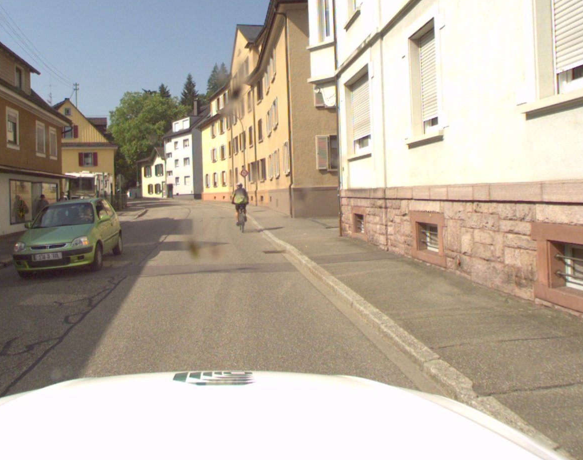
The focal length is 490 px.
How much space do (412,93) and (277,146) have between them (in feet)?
64.4

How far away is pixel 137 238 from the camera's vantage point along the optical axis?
51.5 ft

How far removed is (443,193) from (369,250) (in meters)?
3.23

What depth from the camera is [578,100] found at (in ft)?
16.3

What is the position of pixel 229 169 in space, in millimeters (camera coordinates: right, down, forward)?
(-6814, -6301, 49861)

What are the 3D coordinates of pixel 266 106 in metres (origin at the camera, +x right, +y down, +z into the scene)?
(-1.87, -8.28, 32.39)

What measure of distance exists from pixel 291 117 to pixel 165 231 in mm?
8230

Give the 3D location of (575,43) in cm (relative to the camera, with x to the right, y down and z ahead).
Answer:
(272, -184, 522)

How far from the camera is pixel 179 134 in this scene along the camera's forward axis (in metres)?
73.1

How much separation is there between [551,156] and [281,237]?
9.88 m

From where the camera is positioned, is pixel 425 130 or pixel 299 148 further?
pixel 299 148

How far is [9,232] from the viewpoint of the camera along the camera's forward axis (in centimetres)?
1652

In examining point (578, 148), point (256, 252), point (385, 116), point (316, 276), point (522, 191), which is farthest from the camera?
point (256, 252)

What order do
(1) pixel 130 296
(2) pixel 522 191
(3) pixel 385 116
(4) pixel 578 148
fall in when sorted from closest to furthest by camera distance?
1. (4) pixel 578 148
2. (2) pixel 522 191
3. (1) pixel 130 296
4. (3) pixel 385 116

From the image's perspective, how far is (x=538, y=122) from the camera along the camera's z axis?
5.56 m

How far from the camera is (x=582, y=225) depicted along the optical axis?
504cm

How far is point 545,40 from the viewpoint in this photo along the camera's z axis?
5.54 meters

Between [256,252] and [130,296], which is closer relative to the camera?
[130,296]

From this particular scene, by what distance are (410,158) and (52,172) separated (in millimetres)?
18830

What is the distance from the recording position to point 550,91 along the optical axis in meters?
5.58

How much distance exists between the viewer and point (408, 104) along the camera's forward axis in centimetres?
891

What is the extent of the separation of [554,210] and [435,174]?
279 cm
